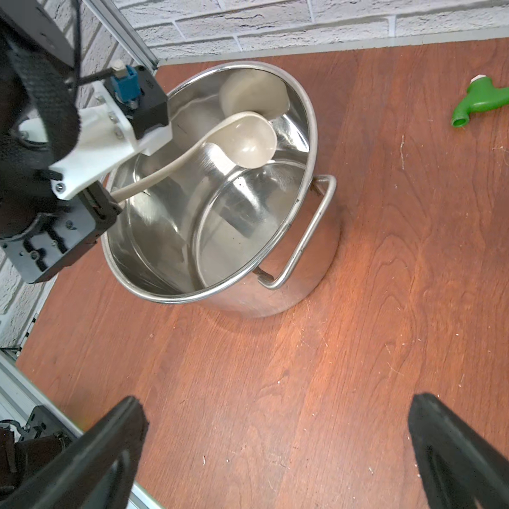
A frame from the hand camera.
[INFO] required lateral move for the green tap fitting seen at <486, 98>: Right
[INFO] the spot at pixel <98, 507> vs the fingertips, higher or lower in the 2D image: Lower
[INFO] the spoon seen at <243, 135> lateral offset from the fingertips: Left by 5.2 centimeters
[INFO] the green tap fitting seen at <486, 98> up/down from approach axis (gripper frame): Up by 8.7 centimeters
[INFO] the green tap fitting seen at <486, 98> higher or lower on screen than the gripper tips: Higher
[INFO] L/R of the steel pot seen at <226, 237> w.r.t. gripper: Left
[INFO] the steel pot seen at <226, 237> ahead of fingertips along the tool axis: 35.9 centimeters
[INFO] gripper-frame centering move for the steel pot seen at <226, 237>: Left by 9.0 centimeters; down by 10.2 centimeters
